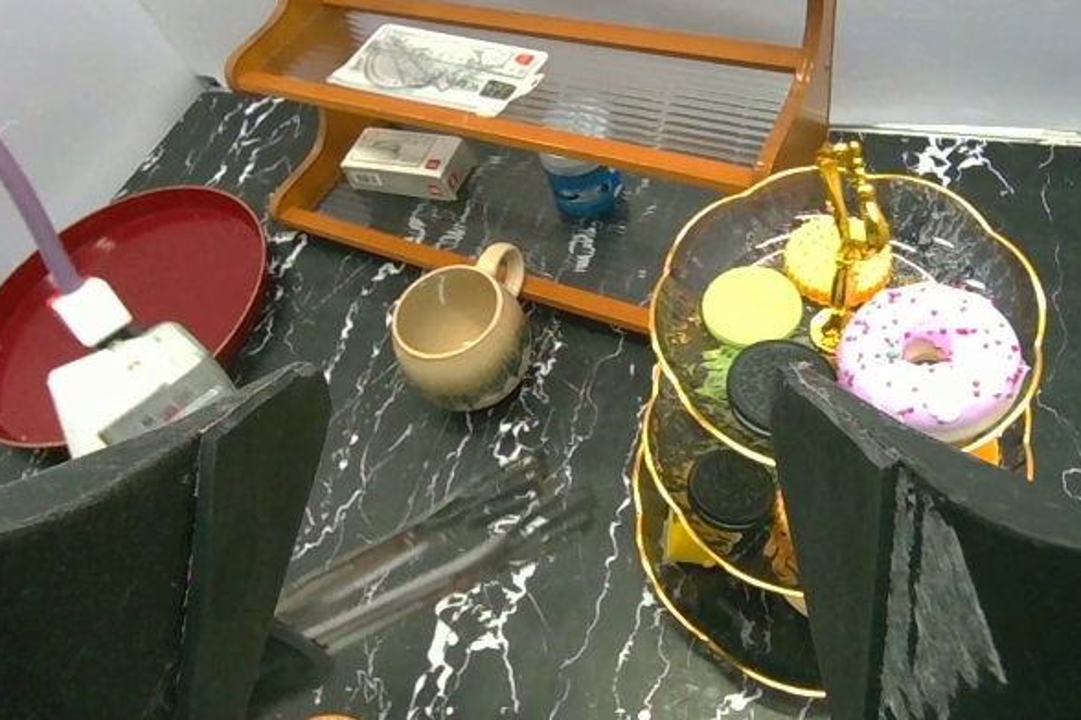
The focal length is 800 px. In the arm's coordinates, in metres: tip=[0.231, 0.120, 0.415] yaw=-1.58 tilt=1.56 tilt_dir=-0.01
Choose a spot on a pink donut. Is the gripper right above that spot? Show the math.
Pink donut: at (921, 359)
Going straight down, the gripper lands: below the picture
Offset right in the picture ≈ 0.109 m
Offset up in the picture ≈ 0.088 m
Picture right, in the arm's axes = (cos(yaw), sin(yaw)) = (cos(-1.58), sin(-1.58)) = (-0.009, -1.000)
Picture up, in the arm's axes = (-sin(yaw), cos(yaw)) = (1.000, -0.009)
Move = offset right · picture right + offset up · picture up = 0.109 · (-0.009, -1.000) + 0.088 · (1.000, -0.009) = (0.087, -0.110) m
Target = tip + move = (0.231, 0.120) + (0.087, -0.110) = (0.318, 0.010) m
Distance to move = √(0.087² + (-0.110)²) = 0.140 m
Lined up (within 0.02 m)? 0.140 ≥ 0.02, so no
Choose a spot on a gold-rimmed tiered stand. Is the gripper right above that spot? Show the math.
Gold-rimmed tiered stand: at (927, 236)
Going straight down, the gripper lands: below the picture
Offset right in the picture ≈ 0.132 m
Offset up in the picture ≈ 0.156 m
Picture right, in the arm's axes = (cos(yaw), sin(yaw)) = (cos(-1.58), sin(-1.58)) = (-0.009, -1.000)
Picture up, in the arm's axes = (-sin(yaw), cos(yaw)) = (1.000, -0.009)
Move = offset right · picture right + offset up · picture up = 0.132 · (-0.009, -1.000) + 0.156 · (1.000, -0.009) = (0.155, -0.133) m
Target = tip + move = (0.231, 0.120) + (0.155, -0.133) = (0.386, -0.013) m
Distance to move = √(0.155² + (-0.133)²) = 0.204 m
Lined up (within 0.02 m)? 0.204 ≥ 0.02, so no
